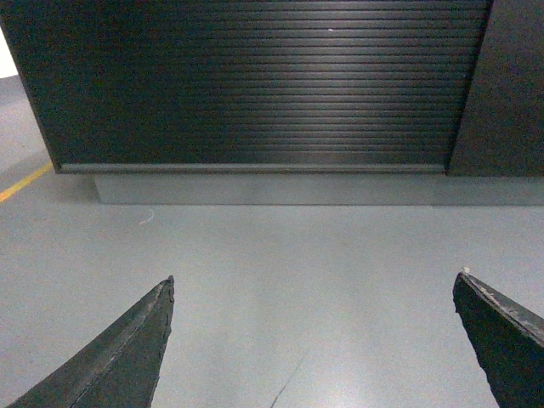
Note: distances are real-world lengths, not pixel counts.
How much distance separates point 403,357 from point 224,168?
749 mm

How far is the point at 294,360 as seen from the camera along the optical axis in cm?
73.6

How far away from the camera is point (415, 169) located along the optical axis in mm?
1105

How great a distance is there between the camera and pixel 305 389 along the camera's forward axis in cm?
64.7

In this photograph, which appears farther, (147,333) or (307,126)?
(307,126)

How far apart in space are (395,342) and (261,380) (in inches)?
12.12

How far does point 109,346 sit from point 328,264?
0.945 metres

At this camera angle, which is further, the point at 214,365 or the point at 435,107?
the point at 435,107

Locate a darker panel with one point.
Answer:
(510, 86)

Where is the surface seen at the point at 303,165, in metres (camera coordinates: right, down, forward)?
(0.081, -0.147, 1.114)

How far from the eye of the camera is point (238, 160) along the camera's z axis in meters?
1.113

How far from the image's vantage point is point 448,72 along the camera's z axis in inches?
37.37

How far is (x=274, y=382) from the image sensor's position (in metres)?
0.669

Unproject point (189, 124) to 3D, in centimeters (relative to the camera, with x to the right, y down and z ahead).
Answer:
(-27.8, -26.7, 105.7)

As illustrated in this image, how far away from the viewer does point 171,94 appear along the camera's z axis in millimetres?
1011

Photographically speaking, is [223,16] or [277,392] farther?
[223,16]

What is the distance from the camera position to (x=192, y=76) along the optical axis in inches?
38.41

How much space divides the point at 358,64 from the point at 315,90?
0.135 meters
